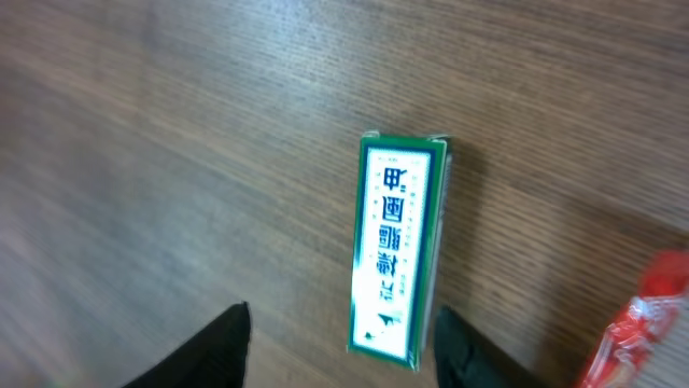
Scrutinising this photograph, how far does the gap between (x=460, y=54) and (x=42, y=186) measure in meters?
0.30

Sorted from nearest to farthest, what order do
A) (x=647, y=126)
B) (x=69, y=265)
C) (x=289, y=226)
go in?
(x=647, y=126), (x=289, y=226), (x=69, y=265)

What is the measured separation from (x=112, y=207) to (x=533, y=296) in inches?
9.98

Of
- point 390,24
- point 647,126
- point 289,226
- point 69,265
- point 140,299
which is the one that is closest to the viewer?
point 647,126

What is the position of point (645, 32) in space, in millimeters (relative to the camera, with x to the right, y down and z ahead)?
(104, -55, 118)

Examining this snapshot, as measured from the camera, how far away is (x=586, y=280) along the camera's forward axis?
136 millimetres

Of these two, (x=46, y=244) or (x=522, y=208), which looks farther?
(x=46, y=244)

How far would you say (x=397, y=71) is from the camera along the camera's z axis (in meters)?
0.15

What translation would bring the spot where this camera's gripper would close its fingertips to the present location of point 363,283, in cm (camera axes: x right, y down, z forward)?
(0.9, 0.2, 4.8)

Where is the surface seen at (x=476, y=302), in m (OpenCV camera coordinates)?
(0.060, 0.048, 0.154)

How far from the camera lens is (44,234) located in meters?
0.27

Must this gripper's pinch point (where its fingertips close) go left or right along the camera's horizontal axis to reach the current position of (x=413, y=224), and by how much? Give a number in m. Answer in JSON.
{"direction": "right", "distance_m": 0.027}

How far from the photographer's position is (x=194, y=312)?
22.1cm

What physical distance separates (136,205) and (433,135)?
0.627 feet

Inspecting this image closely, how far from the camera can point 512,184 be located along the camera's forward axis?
14.1cm

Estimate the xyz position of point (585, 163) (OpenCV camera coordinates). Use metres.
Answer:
(0.092, -0.011, 0.130)

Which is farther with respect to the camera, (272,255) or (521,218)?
(272,255)

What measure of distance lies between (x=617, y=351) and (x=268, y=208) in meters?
0.16

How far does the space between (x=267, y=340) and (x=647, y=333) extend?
0.17 m

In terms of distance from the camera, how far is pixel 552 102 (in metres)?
0.13

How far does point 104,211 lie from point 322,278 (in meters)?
0.17

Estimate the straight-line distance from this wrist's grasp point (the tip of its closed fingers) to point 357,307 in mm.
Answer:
54

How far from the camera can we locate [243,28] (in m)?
0.17

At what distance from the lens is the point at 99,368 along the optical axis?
0.889ft

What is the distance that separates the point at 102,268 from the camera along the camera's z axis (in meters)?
0.25

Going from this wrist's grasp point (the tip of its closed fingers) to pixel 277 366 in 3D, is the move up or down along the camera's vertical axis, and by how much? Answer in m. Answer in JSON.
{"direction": "down", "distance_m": 0.066}

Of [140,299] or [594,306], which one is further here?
[140,299]
